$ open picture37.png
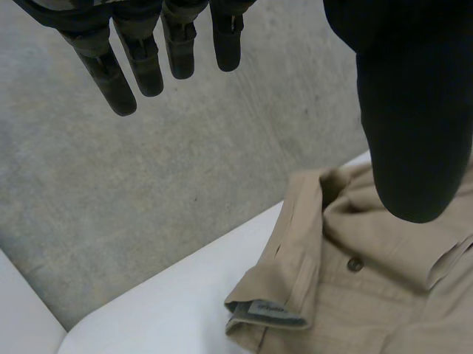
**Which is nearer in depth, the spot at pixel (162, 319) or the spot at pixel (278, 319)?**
the spot at pixel (278, 319)

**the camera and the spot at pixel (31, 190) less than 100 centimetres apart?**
yep

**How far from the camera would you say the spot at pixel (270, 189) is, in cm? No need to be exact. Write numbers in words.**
sixty-six centimetres

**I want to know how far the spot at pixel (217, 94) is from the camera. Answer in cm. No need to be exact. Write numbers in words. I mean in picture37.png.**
sixty centimetres

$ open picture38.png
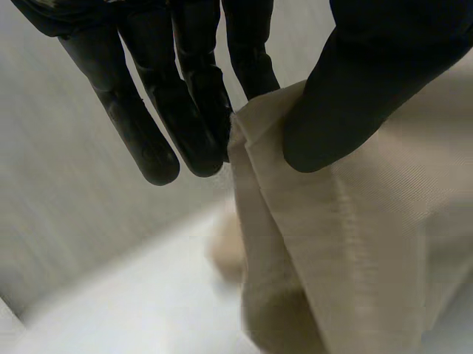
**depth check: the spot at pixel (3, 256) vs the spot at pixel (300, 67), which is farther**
the spot at pixel (300, 67)

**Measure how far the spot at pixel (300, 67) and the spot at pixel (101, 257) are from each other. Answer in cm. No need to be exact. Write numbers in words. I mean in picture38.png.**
seventy centimetres

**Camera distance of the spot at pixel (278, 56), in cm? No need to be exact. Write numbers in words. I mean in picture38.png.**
seventy-seven centimetres

